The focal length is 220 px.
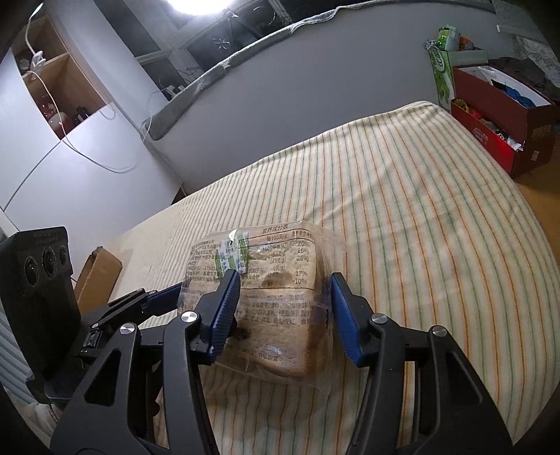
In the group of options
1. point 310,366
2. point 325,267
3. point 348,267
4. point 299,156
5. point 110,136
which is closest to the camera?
point 310,366

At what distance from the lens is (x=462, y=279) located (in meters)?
0.090

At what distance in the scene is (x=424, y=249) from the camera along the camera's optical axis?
117 mm

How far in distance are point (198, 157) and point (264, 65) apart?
1.445ft

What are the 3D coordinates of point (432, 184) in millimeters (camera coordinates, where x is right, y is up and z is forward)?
(120, 29, 139)

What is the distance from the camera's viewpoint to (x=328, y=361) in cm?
9.5

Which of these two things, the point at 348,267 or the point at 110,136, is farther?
the point at 110,136

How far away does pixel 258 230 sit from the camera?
5.53 inches

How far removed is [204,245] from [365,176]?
5.98 inches

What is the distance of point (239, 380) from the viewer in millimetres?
121

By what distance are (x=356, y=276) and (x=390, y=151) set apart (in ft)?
0.430

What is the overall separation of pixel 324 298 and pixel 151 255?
322mm

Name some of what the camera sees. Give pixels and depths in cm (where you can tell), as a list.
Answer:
- red box (497, 105)
- cardboard box (98, 273): 30.5 cm
- green pack (443, 70)
- packet (280, 312): 9.9 cm

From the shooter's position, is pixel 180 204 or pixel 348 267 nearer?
pixel 348 267

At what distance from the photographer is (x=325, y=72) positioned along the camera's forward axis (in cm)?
52.9

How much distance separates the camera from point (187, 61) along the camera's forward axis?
1.037 m

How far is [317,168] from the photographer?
0.757ft

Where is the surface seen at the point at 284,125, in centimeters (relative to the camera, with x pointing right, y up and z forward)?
(1.0, 32.5, 68.2)
